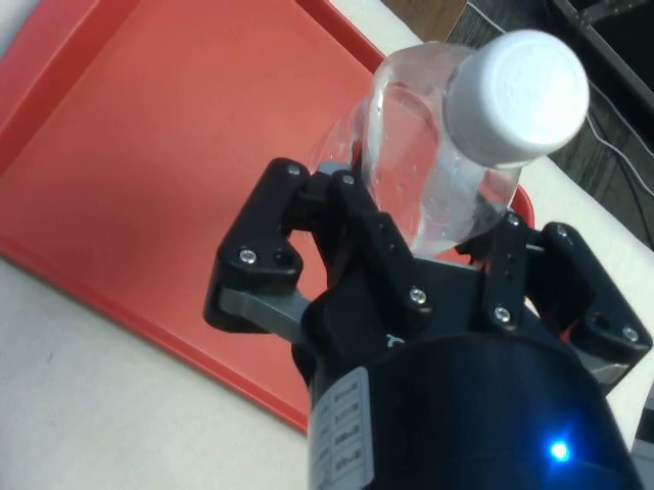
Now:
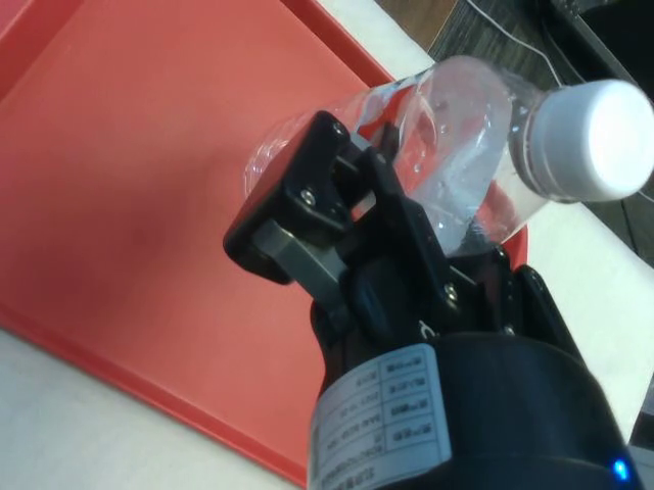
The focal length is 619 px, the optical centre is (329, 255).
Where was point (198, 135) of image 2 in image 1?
[233, 128]
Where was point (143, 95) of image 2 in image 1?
[186, 93]
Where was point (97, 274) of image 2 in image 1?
[148, 249]
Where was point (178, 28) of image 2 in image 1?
[215, 34]
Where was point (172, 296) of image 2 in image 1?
[212, 270]
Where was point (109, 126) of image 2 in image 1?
[157, 120]
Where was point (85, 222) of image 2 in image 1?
[137, 203]
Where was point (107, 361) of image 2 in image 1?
[157, 326]
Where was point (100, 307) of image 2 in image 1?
[150, 279]
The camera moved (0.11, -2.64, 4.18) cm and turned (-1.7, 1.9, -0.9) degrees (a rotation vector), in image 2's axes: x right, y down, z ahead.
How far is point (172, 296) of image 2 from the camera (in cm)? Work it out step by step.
Same point in image 1: (212, 270)
Lens distortion: small
Without the rotation = (212, 270) rotated by (1.7, -1.9, 0.9) degrees = (191, 250)
Shift in y = 250 - 296 = -46 px
Pixels from centre = 250 - 255 = -5 px
Depth = (focal length * move down - pixels from centre * move ahead) / shift = (619 * (-2.64) - (-5) * 4.18) / (-46) = (-1634.16 - (-20.9)) / (-46) = -1613.26 / (-46) = 35.1 cm
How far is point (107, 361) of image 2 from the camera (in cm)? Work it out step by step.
Same point in image 1: (157, 326)
Lens distortion: small
Without the rotation = (157, 326) rotated by (1.7, -1.9, 0.9) degrees = (134, 305)
Shift in y = 305 - 361 = -56 px
Pixels from centre = 305 - 255 = 50 px
Depth = (focal length * move down - pixels from centre * move ahead) / shift = (619 * (-2.64) - 50 * 4.18) / (-56) = (-1634.16 - 209) / (-56) = -1843.16 / (-56) = 32.9 cm
